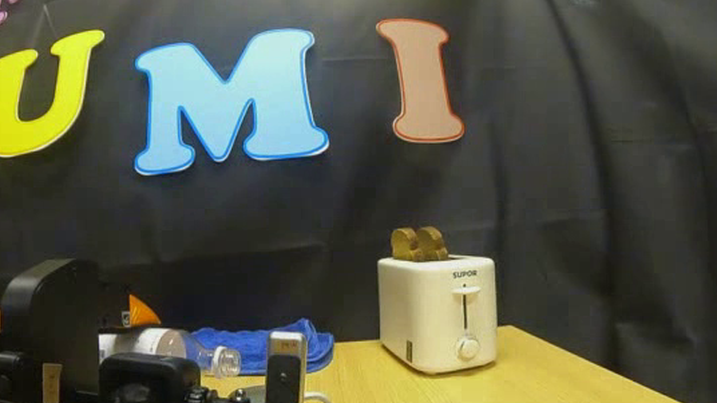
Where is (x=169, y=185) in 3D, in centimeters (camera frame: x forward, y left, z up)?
(71.0, 33.6, 4.2)

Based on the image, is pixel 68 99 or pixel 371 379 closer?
pixel 371 379

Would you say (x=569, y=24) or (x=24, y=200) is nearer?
(x=24, y=200)

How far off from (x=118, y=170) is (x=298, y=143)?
34.1cm

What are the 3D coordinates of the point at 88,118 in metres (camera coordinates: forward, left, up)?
(0.703, 0.513, 0.210)

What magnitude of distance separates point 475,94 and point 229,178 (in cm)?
53.5

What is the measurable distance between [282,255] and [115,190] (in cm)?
34.2

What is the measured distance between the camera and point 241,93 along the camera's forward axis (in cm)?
76.3

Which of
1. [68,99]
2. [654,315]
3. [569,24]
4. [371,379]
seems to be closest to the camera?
[371,379]

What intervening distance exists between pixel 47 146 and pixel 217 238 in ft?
1.378

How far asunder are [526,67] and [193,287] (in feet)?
2.807

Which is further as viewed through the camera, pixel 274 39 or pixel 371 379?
pixel 274 39

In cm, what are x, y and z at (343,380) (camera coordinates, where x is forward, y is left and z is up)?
(51.5, 1.5, -26.7)

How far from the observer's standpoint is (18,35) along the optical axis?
711 mm

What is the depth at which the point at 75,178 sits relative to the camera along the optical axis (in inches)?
26.70

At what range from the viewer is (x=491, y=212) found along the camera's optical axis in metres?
0.815

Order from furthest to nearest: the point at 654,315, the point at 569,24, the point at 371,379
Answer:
the point at 569,24
the point at 654,315
the point at 371,379

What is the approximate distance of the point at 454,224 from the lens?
31.42 inches

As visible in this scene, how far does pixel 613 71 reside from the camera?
72.2 centimetres

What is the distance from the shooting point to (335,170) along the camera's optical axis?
767 millimetres

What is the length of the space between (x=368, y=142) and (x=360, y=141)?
0.050ft

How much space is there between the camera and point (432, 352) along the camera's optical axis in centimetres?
51.2

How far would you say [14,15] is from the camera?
2.385 feet
